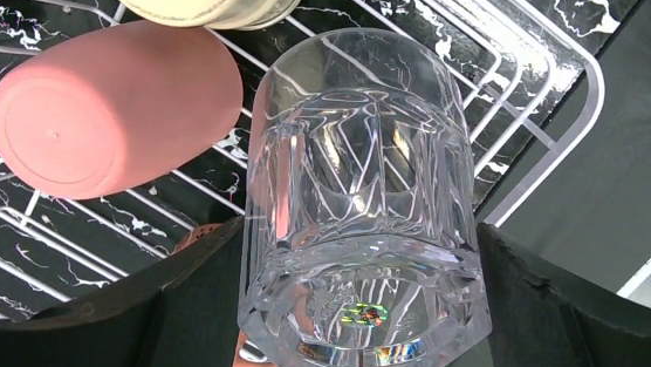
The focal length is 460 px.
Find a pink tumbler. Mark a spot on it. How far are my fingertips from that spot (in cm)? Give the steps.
Where the fingertips would meet: pixel (365, 230), depth: about 14.9 cm
Pink tumbler: pixel (118, 104), depth: about 16.7 cm
Forward = object depth - fingertip depth = 16.7 - 14.9 = 1.8 cm
Right of the fingertips: about -9.1 cm
Down from the fingertips: about -4.3 cm
Distance = sqrt(forward^2 + right^2 + down^2) = sqrt(1.8^2 + (-9.1)^2 + (-4.3)^2) = 10.2 cm
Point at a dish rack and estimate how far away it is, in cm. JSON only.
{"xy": [532, 60], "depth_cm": 27.4}
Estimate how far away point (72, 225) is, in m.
0.335
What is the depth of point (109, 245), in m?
0.339
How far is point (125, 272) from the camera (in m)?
0.347
